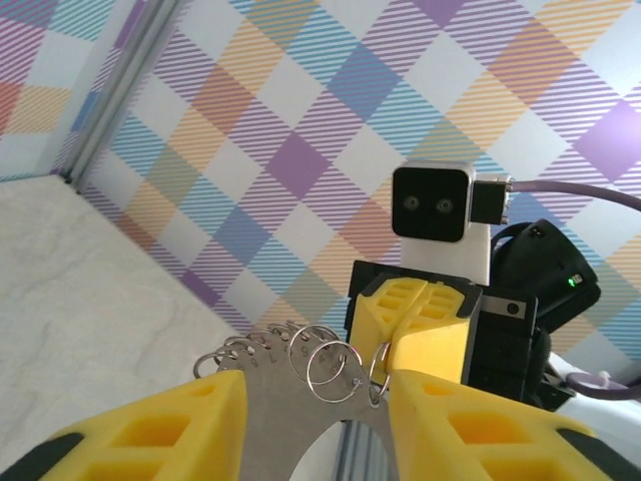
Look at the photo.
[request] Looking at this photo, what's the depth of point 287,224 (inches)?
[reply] 28.7 in
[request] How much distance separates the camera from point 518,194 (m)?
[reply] 0.634 m
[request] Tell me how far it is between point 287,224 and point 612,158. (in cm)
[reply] 52.8 cm
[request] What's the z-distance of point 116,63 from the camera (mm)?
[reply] 674 mm
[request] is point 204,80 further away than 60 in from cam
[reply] Nope
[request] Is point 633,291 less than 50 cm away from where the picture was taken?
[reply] Nope
